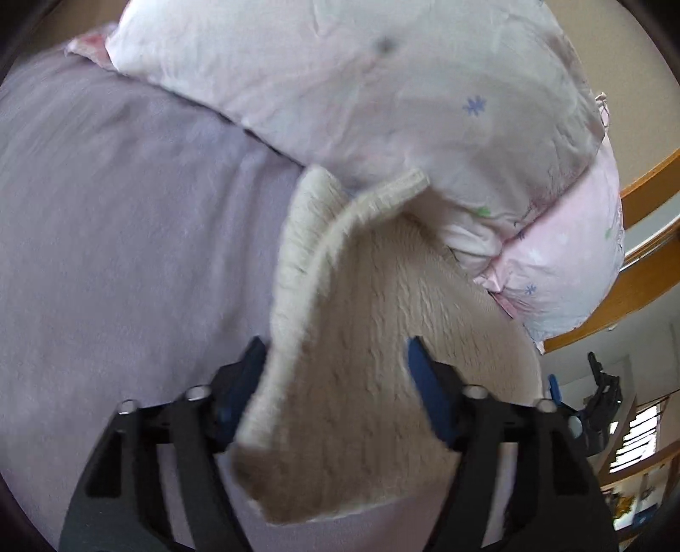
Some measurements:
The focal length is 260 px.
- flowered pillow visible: yes
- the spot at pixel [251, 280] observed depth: 13.6 centimetres
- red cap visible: no
